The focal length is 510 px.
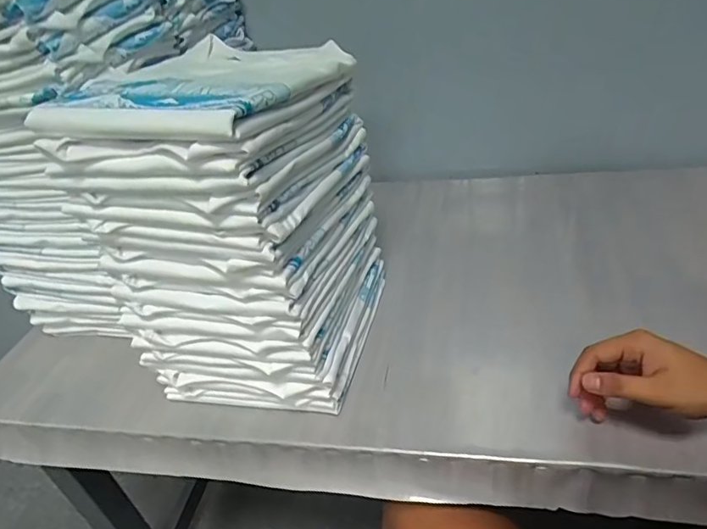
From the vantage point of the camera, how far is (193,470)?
611 mm

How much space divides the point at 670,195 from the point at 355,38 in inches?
23.73

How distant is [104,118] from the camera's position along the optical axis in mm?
435

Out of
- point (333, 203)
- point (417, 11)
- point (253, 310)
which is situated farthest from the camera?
point (417, 11)

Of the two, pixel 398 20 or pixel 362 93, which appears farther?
pixel 362 93

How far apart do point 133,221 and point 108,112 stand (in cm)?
10.4

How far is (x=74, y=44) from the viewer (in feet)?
1.671

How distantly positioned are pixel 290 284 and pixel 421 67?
20.33 inches

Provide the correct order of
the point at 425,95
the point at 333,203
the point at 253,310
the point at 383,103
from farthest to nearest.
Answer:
the point at 383,103 → the point at 425,95 → the point at 333,203 → the point at 253,310

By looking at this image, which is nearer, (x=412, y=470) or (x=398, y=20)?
(x=412, y=470)

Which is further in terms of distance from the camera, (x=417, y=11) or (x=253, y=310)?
(x=417, y=11)

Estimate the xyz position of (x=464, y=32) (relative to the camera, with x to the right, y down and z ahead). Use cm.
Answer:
(14.4, -30.0, 65.8)

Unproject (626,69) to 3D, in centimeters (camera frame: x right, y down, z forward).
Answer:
(36.8, -26.3, 68.5)

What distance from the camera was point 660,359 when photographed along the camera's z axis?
468 millimetres

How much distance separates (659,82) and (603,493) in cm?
59.5

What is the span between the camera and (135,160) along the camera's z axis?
1.433ft

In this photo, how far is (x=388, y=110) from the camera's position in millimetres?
1036

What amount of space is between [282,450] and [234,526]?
2.285 feet

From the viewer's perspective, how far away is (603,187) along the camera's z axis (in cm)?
91.5

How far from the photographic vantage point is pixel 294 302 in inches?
19.47

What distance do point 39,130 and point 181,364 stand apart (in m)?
0.281

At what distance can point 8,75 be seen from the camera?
0.521m

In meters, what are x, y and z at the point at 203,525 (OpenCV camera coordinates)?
(-0.334, 0.582, 1.145)
